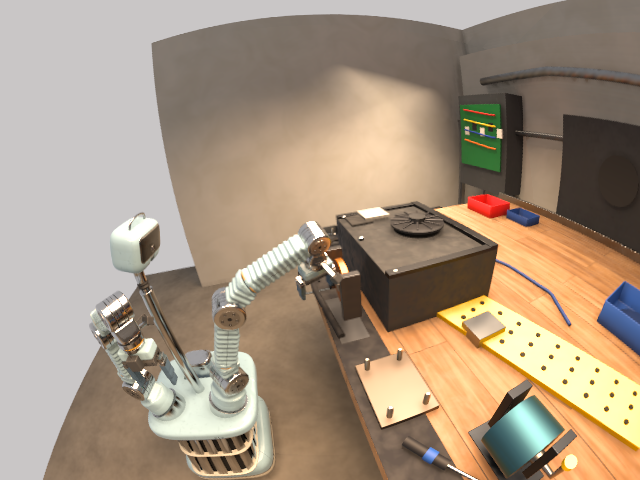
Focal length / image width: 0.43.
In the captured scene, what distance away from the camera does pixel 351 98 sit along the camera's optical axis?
93.70 inches

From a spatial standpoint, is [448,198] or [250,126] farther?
[448,198]

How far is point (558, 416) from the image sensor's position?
0.406 metres

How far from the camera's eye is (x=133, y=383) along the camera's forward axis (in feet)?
2.507

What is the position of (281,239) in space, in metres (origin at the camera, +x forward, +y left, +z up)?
(2.773, 0.393, 0.005)

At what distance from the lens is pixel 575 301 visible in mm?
753

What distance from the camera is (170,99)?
6.650ft

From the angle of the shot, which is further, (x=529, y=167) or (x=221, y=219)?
(x=221, y=219)

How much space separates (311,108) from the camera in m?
2.349

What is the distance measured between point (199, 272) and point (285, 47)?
2415mm

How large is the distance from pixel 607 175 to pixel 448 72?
208.3cm

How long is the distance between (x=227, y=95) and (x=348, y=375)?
2400 millimetres

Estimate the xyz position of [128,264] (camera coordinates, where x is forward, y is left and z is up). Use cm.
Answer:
(65.1, 55.0, -7.0)

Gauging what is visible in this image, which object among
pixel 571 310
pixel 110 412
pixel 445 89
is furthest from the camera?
pixel 445 89

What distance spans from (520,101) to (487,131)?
444mm

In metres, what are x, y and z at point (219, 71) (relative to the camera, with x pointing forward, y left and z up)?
(2.038, 0.910, 1.526)

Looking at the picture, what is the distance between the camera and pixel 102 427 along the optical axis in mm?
1113

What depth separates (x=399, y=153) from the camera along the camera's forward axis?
2.685 meters

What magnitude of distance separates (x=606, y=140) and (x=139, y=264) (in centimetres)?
244.3

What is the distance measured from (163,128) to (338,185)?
1.806 meters

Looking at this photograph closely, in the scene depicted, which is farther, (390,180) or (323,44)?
(390,180)

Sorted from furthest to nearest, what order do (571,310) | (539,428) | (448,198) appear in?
(448,198)
(571,310)
(539,428)

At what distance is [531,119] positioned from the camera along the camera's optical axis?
169.7 cm
